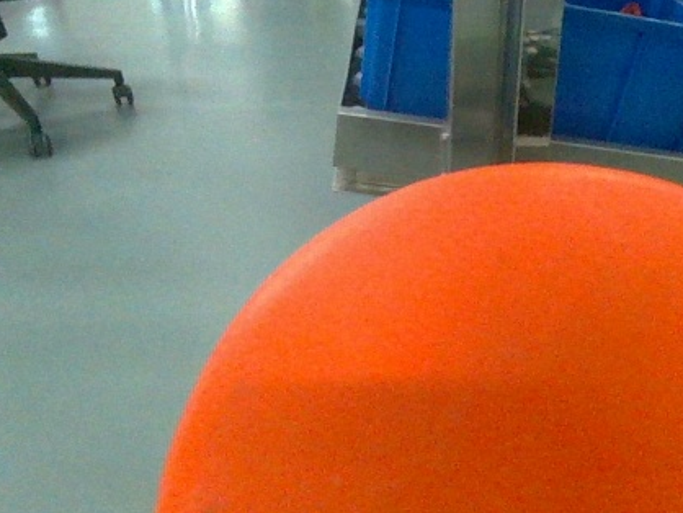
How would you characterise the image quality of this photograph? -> The image is somewhat soft and grainy, with limited fine detail.
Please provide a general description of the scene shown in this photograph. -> A smooth, rounded orange object fills much of the foreground at the lower right. Behind it is a pale grey-green floor, with a metal structure holding blue bins at the upper right. Part of a wheeled chair base is visible at the upper left.
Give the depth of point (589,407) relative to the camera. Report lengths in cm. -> Approx. 6 cm
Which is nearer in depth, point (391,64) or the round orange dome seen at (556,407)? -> The round orange dome seen at (556,407)
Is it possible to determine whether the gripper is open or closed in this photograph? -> No, it cannot be determined, as no gripper fingers or jaws are clearly identifiable in view.
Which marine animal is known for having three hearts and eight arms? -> The octopus has three hearts and eight arms.
